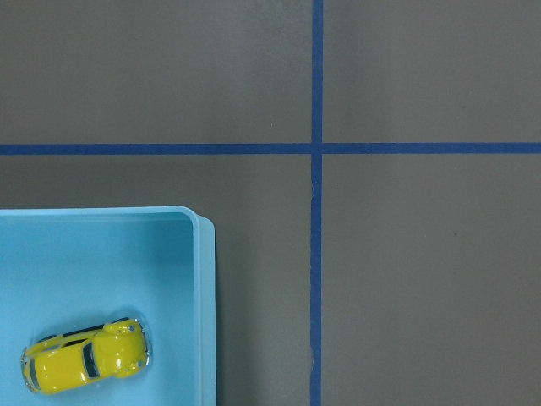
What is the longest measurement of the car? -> I'd say 11 cm.
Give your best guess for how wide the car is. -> I'd put it at 5 cm.
